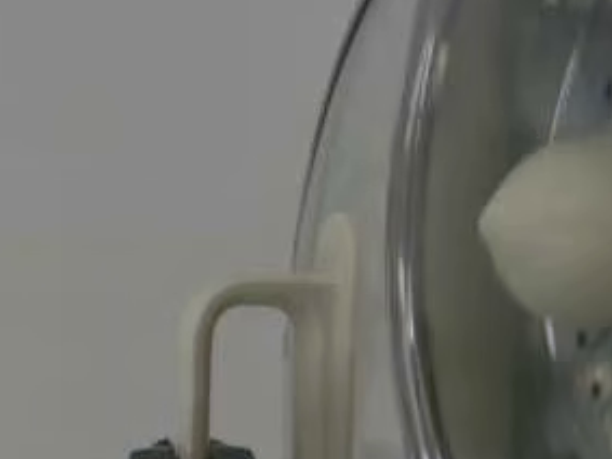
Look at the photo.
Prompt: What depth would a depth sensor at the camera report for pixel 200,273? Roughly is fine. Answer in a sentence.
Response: It's roughly 54 centimeters from the lens.

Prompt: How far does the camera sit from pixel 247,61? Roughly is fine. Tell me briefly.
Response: Looks like 56 centimeters.

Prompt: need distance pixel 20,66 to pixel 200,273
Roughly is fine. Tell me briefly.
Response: Looks like 21 centimeters.

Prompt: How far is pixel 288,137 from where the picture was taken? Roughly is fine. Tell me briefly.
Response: Somewhere near 56 centimeters.

